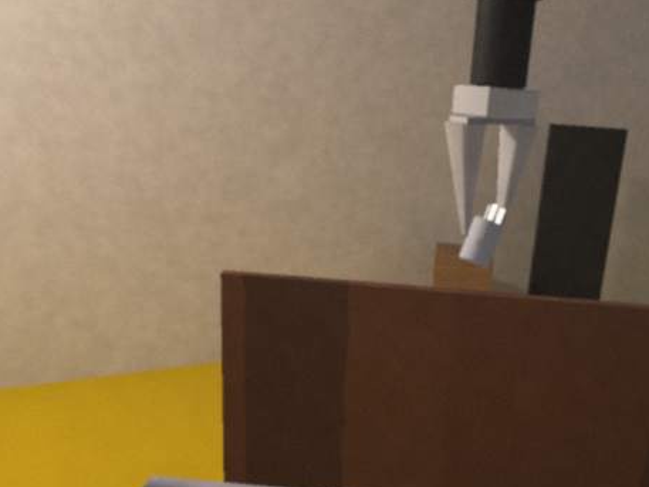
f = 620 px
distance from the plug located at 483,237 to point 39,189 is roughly 248 cm
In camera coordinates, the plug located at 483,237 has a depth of 58 cm.
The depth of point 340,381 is 96 cm.
